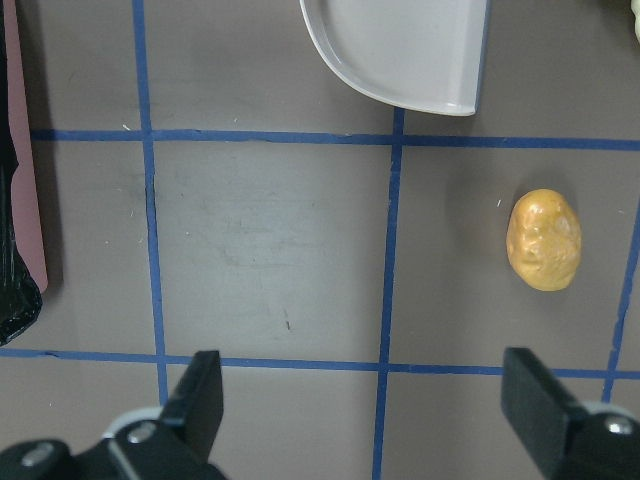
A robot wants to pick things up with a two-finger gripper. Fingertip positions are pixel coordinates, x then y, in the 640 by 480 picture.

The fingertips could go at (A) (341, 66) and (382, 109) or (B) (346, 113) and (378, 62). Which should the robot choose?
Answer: B

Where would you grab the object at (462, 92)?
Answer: [[385, 117], [395, 81]]

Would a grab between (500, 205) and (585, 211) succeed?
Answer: Yes

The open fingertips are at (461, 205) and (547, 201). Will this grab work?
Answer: No

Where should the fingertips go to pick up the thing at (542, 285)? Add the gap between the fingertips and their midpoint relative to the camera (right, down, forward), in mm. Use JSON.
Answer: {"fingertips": [[494, 250], [586, 223]], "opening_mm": 86, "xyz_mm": [197, -2, 434]}

